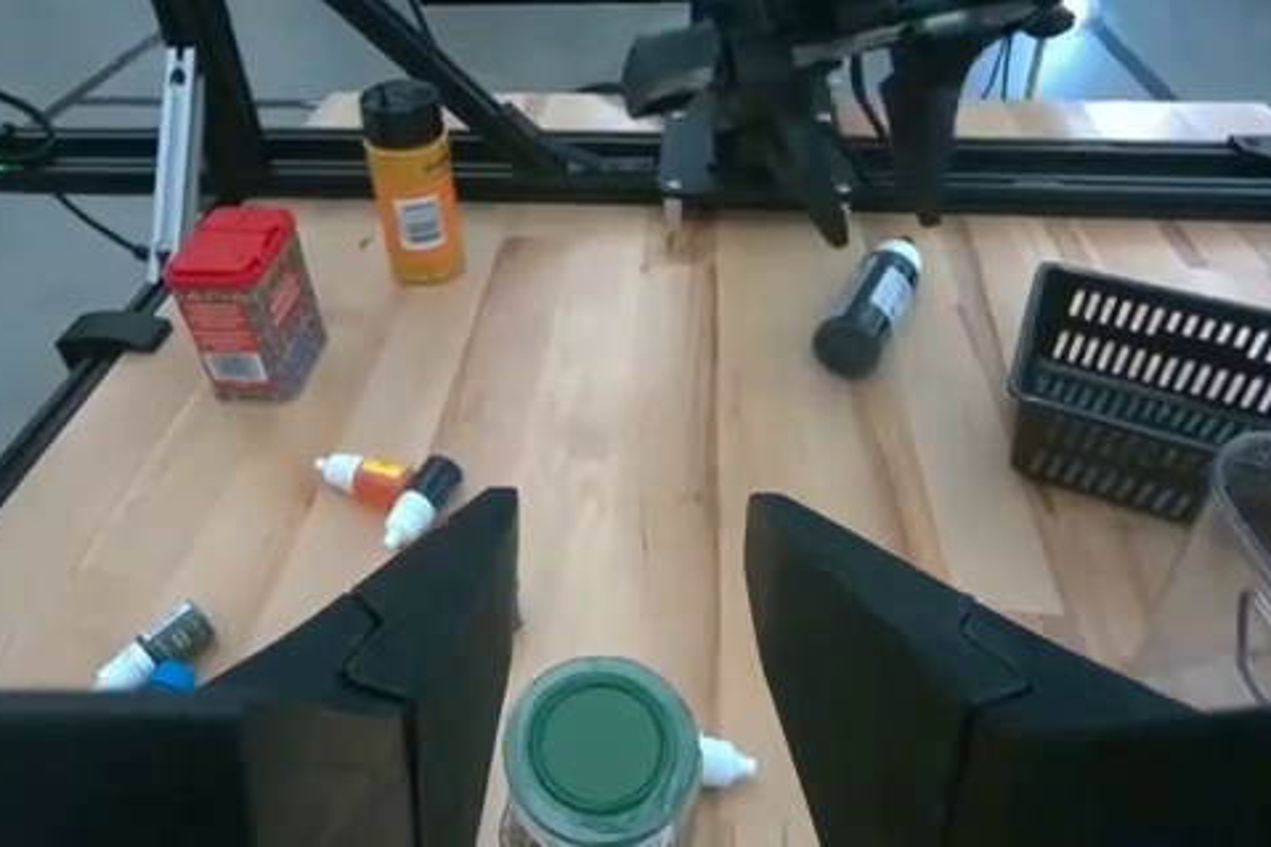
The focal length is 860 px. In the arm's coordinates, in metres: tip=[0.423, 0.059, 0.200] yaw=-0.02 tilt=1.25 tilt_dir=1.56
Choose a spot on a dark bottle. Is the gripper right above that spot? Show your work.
Dark bottle: at (871, 311)
Going straight down, the gripper lands: below the picture
Gap right in the picture ≈ 0.136 m
Gap up in the picture ≈ 0.290 m
Picture right, in the arm's axes = (cos(yaw), sin(yaw)) = (cos(-0.02), sin(-0.02)) = (1.000, -0.020)
Picture up, in the arm's axes = (-sin(yaw), cos(yaw)) = (0.020, 1.000)
Move = gap right × picture right + gap up × picture up = 0.136 × (1.000, -0.020) + 0.290 × (0.020, 1.000) = (0.142, 0.287) m
Goal = tip + move = (0.423, 0.059) + (0.142, 0.287) = (0.565, 0.346) m
Length of the move = √(0.142² + 0.287²) = 0.320 m
Lined up (within 0.02 m)? 0.320 ≥ 0.02, so no
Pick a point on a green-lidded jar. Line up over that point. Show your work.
Green-lidded jar: at (603, 747)
Going straight down, the gripper lands: below the picture
Gap right in the picture ≈ -0.008 m
Gap up in the picture ≈ 0.025 m
Picture right, in the arm's axes = (cos(yaw), sin(yaw)) = (cos(-0.02), sin(-0.02)) = (1.000, -0.020)
Picture up, in the arm's axes = (-sin(yaw), cos(yaw)) = (0.020, 1.000)
Move = gap right × picture right + gap up × picture up = -0.008 × (1.000, -0.020) + 0.025 × (0.020, 1.000) = (-0.007, 0.025) m
Goal = tip + move = (0.423, 0.059) + (-0.007, 0.025) = (0.416, 0.084) m
Length of the move = √((-0.007)² + 0.025²) = 0.026 m
Lined up to begin with (within 0.02 m)? 0.026 ≥ 0.02, so no
